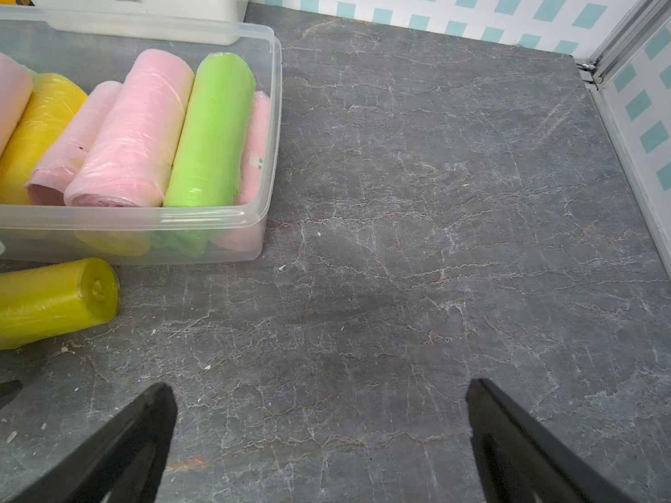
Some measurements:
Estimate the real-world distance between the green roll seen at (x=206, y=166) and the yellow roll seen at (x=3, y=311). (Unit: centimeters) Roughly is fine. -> Between the green roll seen at (x=206, y=166) and the yellow roll seen at (x=3, y=311), the distance is 16cm.
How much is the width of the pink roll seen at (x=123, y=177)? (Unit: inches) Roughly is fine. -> The physical width of the pink roll seen at (x=123, y=177) comes out to 2in.
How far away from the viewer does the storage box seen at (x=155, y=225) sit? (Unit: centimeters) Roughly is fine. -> In camera coordinates, the storage box seen at (x=155, y=225) has a depth of 19cm.
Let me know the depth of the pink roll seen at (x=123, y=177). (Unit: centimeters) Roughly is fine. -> The pink roll seen at (x=123, y=177) sits 20cm from the camera.
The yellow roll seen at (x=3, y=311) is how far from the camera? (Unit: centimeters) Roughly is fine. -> The estimated depth of the yellow roll seen at (x=3, y=311) from the camera is 20cm.
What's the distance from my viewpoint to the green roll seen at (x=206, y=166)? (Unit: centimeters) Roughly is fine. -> Relative to the camera, the green roll seen at (x=206, y=166) sits at a depth of 22cm.
